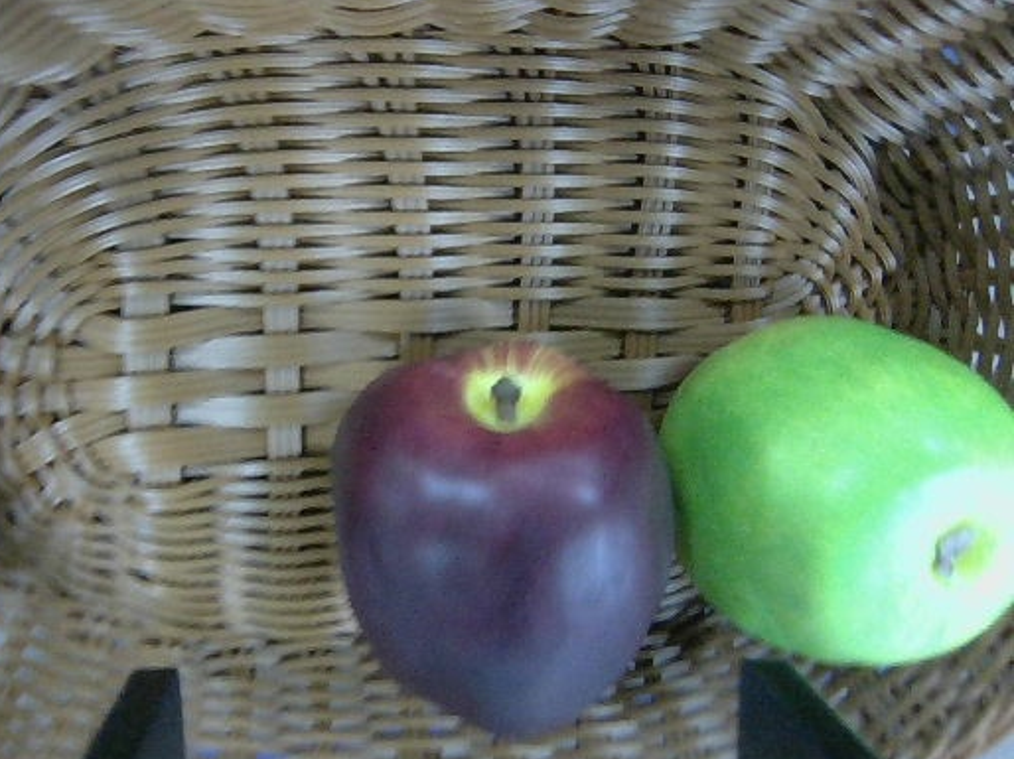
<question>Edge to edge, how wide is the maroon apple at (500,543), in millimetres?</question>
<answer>Roughly 72 millimetres.</answer>
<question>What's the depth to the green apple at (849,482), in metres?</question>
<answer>Roughly 0.195 metres.</answer>
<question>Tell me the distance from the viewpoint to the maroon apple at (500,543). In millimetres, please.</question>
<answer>Roughly 183 millimetres.</answer>
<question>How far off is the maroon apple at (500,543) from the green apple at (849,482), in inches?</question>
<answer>Roughly 3.1 inches.</answer>
